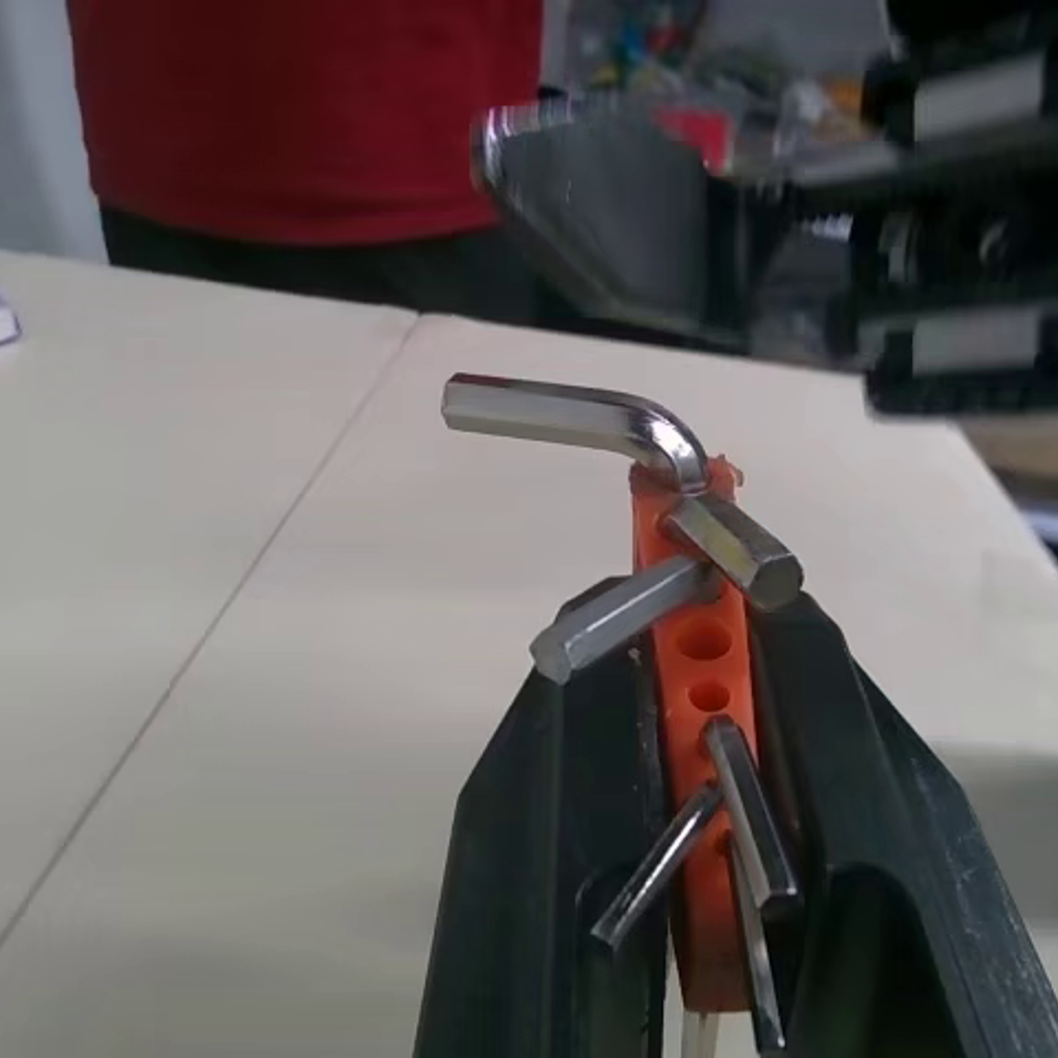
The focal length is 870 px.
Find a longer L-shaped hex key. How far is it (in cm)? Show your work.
Position in the image: (552, 411)
Opposite edges: (444, 386), (704, 454)
Size in the image = sqrt((704 - 444)^2 + (454 - 386)^2) = 269 px
Physical size ≈ 2.8 cm
Depth = focal length * physical size / size in the image = 870 * 2.8 / 269 = 9.1 cm
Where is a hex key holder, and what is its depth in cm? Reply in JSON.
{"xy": [702, 664], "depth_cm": 7.4}
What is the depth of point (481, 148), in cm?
9.2
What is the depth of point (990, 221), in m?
0.132
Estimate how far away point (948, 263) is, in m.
0.133
